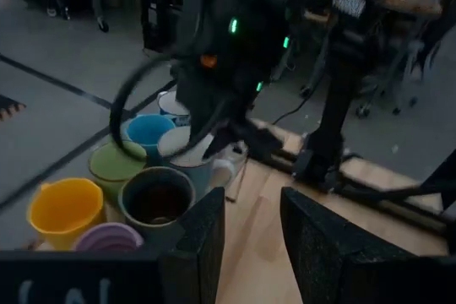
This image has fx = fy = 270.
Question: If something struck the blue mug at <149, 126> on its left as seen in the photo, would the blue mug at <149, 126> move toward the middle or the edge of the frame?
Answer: the middle

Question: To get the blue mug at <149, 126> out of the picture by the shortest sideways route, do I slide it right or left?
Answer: left

